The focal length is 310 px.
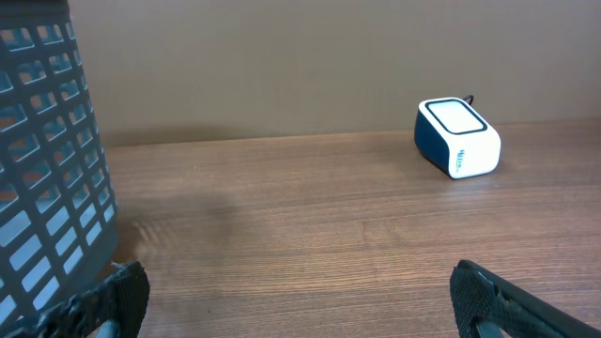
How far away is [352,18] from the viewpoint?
1.714 feet

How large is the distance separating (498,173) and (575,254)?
0.558 ft

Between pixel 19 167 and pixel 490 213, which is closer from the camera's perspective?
pixel 19 167

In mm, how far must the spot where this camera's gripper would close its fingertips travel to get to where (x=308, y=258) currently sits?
245

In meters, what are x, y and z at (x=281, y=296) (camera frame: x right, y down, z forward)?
(-0.020, 0.121, 0.292)

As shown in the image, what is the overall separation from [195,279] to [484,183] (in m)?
0.41

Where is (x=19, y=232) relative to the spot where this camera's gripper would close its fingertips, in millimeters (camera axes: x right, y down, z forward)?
(-197, 10, 115)

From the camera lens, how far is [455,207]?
1.309 ft

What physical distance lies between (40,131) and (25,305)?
0.13 meters

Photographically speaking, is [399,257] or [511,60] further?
[511,60]

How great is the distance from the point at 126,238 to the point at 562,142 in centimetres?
72.4

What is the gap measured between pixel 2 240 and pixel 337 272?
266mm

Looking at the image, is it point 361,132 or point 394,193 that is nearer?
point 394,193

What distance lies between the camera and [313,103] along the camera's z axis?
59.9cm

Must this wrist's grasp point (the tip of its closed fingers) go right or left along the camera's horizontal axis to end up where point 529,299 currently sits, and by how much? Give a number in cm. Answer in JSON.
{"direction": "right", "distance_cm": 5.1}

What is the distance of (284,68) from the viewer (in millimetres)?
561

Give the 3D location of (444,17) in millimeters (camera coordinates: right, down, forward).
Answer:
(248, -266, 526)

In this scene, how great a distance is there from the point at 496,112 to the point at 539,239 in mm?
368

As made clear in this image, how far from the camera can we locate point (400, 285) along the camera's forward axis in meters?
0.30

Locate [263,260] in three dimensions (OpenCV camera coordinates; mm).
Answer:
(-42, 99, 332)

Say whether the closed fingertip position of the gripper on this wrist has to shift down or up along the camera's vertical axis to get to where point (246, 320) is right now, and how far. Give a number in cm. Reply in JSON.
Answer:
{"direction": "down", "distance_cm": 10.1}

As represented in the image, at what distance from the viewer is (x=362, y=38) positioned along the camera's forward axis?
53.9 cm

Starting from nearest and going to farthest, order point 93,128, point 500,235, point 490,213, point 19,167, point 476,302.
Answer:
1. point 476,302
2. point 19,167
3. point 93,128
4. point 500,235
5. point 490,213

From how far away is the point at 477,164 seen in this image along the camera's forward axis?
17.78 inches

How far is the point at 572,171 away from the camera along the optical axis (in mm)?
462

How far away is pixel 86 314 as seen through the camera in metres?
0.07

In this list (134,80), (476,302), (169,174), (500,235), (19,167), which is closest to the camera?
(476,302)
